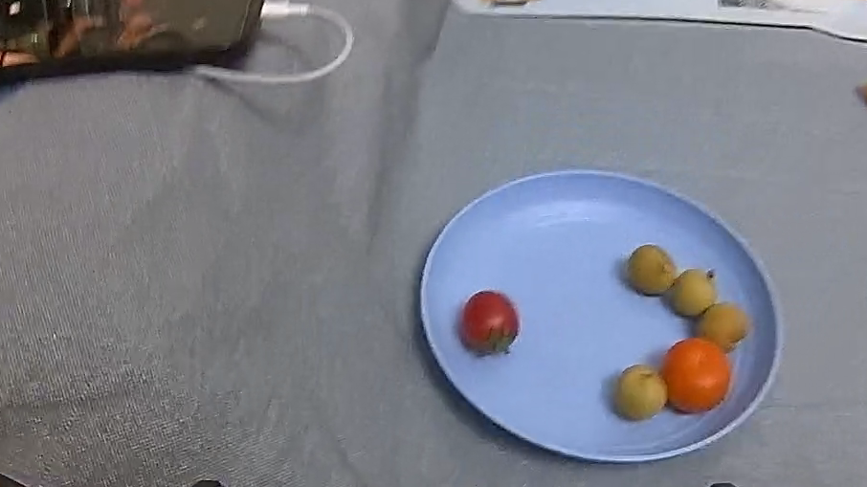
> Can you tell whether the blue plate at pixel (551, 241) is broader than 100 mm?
Yes.
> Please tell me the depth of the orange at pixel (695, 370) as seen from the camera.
345 mm.
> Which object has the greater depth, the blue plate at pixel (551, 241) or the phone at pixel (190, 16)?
The blue plate.
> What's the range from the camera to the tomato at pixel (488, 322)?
367 mm.
